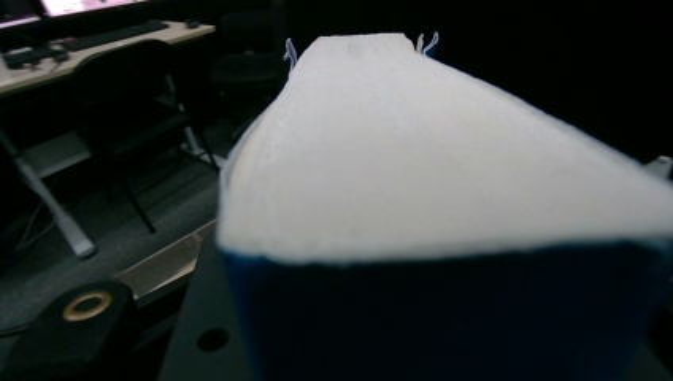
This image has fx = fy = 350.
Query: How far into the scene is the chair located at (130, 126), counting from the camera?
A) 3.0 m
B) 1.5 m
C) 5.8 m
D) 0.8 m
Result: B) 1.5 m
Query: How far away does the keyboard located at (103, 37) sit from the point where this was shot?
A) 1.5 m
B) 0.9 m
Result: A) 1.5 m
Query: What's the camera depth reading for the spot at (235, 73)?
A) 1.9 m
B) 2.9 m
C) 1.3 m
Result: A) 1.9 m
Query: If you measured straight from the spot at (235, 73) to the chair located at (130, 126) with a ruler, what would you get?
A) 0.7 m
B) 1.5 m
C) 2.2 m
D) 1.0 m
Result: A) 0.7 m
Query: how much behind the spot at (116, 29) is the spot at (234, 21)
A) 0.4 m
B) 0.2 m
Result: A) 0.4 m
